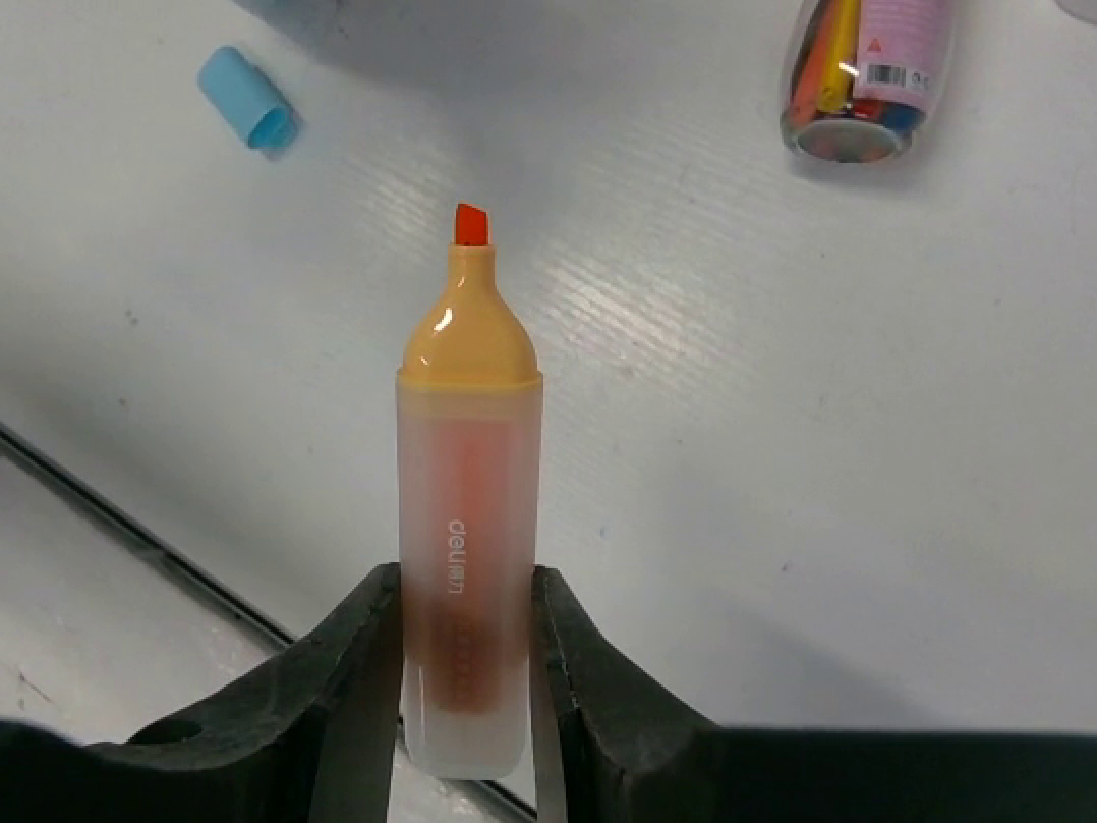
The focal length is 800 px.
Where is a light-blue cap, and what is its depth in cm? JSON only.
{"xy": [247, 100], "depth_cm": 33.1}
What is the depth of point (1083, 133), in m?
0.258
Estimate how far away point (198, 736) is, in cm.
7.3
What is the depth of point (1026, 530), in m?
0.267
